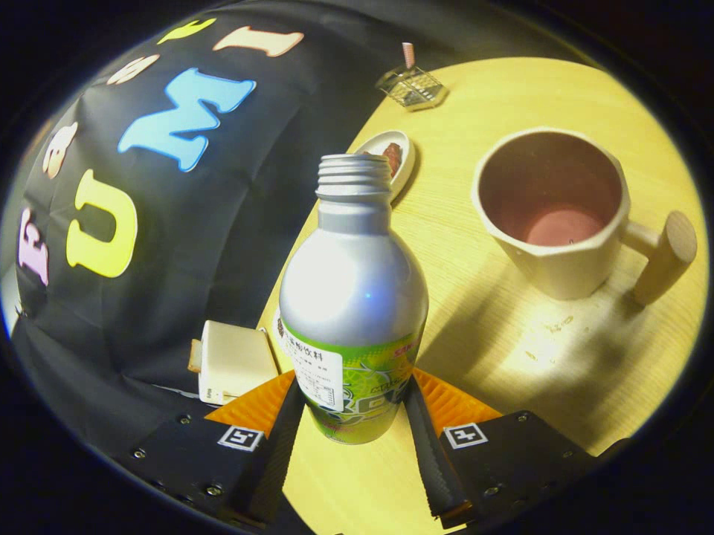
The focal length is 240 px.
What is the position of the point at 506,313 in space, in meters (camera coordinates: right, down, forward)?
(0.118, 0.041, 0.163)

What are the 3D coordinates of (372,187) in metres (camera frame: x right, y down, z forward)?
(0.005, -0.031, 0.078)

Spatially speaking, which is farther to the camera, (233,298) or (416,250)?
(233,298)

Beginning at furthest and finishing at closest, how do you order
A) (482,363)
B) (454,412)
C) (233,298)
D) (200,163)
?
(233,298), (200,163), (482,363), (454,412)

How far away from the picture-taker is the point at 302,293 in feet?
0.269

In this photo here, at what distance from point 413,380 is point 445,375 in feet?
0.269

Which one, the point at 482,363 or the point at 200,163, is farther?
the point at 200,163

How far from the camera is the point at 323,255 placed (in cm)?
8.2

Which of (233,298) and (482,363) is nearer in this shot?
(482,363)

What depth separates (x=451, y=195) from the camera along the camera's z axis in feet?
0.818

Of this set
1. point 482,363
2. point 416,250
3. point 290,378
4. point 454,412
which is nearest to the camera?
point 454,412

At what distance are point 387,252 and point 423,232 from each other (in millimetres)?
196

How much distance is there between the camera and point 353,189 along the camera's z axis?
0.077 m

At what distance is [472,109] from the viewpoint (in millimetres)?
253

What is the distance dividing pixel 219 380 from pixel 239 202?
0.462 metres

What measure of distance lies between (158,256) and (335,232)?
25.17 inches

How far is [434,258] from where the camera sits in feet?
0.789

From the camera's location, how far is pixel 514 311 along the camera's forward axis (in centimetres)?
15.9

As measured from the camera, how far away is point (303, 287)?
82 millimetres

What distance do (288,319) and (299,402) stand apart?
7.2 centimetres

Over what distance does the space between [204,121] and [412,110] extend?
499 millimetres

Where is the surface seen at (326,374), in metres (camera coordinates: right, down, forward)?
(-0.012, 0.049, 0.088)

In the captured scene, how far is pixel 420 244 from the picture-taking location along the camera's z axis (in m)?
0.263
